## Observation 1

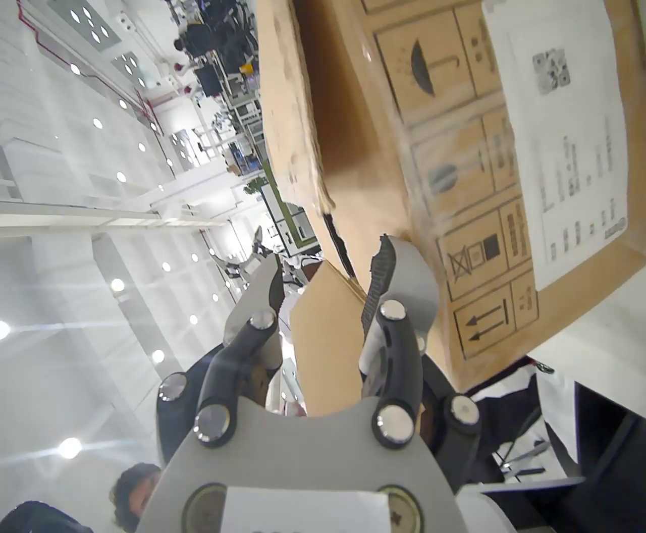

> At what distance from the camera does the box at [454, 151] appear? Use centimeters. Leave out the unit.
8.9
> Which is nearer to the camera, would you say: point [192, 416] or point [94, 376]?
point [192, 416]
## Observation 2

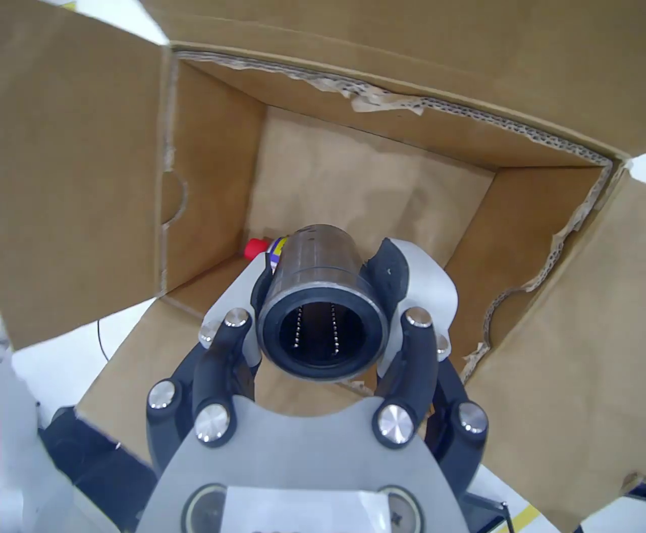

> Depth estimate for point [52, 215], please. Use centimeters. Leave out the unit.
15.4
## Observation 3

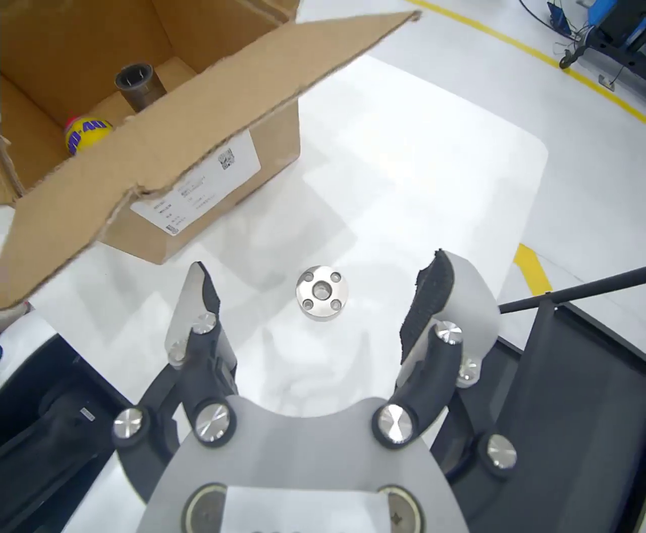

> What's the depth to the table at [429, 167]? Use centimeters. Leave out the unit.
32.2
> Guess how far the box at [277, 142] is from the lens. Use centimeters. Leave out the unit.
26.9
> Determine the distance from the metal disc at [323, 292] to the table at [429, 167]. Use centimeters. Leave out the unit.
23.0
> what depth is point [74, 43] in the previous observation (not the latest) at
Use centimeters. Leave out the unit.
12.1
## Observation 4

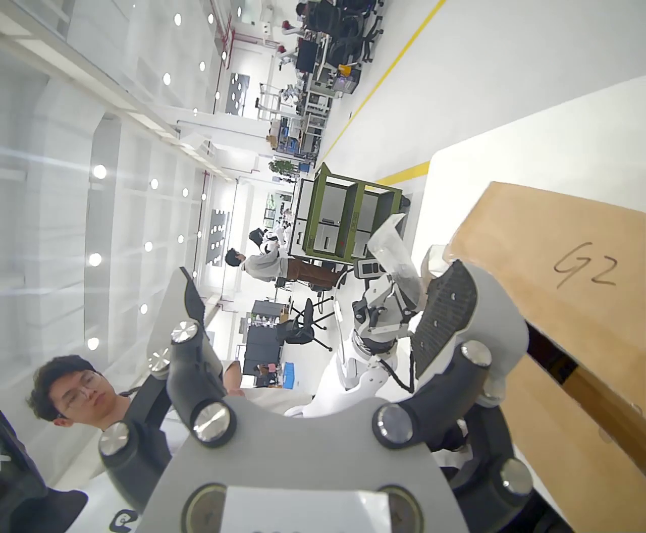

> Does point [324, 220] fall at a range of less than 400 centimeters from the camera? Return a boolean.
True
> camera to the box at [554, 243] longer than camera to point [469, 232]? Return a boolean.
False
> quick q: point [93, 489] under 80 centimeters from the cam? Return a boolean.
True
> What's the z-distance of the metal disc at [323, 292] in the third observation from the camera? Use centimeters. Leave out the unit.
26.6
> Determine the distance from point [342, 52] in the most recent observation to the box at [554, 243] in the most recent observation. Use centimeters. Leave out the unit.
471.1
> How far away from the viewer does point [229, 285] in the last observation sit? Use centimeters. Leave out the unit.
596.6
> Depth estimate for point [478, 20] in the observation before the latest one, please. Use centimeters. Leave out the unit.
142.1
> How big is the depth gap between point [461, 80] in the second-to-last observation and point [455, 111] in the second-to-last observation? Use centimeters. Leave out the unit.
88.2
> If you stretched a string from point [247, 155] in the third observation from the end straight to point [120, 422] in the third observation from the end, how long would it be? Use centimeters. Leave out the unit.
30.3
